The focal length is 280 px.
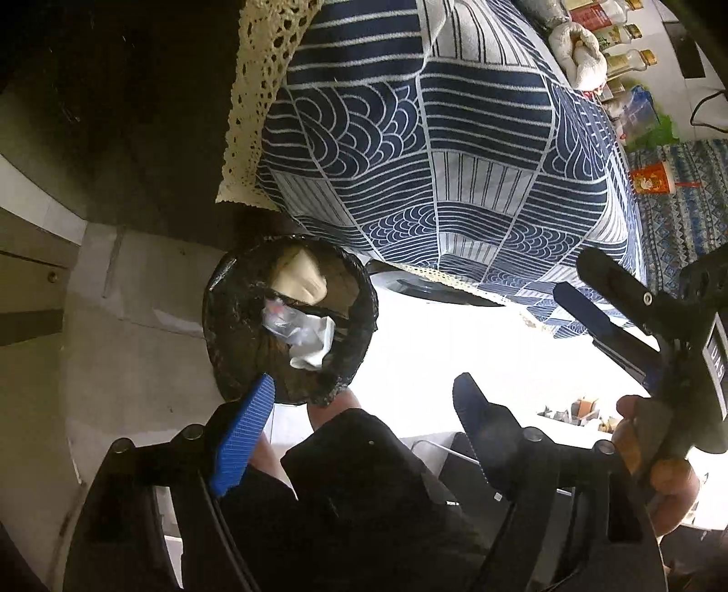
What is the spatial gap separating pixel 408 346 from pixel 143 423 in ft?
3.323

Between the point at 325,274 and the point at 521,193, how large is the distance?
339mm

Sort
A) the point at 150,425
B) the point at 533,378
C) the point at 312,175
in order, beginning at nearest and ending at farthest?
the point at 312,175
the point at 150,425
the point at 533,378

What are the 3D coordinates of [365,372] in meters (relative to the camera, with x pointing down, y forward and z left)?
(0.250, 1.001, -0.001)

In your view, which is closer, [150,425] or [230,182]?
[230,182]

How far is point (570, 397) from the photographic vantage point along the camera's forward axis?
6.864 feet

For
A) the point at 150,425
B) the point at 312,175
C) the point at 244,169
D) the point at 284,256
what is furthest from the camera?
the point at 150,425

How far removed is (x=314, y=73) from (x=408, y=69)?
42mm

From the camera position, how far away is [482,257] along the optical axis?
33.6 centimetres

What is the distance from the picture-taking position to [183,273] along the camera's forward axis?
28.03 inches

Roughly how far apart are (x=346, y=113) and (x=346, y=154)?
0.034 metres

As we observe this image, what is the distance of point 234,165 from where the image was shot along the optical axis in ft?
0.765

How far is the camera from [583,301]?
16.5 centimetres

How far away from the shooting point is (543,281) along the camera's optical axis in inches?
13.12

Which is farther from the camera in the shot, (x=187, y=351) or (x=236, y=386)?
(x=187, y=351)

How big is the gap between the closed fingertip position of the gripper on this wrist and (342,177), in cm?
12.8

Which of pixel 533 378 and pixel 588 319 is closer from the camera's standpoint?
pixel 588 319

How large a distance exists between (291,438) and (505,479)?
0.994m

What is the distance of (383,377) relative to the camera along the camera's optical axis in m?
1.034

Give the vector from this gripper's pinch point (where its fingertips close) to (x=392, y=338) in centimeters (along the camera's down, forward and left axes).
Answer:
(9.3, 90.7, -10.3)

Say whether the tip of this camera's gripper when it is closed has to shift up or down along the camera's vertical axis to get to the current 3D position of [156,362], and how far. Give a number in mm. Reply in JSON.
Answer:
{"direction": "down", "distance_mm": 147}

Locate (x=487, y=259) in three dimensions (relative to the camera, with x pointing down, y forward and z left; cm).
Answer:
(-5.7, 33.6, -15.9)

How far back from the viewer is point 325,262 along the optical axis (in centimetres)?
44.6

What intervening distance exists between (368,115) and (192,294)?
80.3 cm

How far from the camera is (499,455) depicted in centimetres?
7.0

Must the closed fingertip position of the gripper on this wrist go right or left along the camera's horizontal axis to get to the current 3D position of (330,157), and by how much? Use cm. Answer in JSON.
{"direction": "left", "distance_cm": 2.1}

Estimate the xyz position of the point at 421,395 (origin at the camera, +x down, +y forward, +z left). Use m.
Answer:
(0.387, 1.127, -0.238)
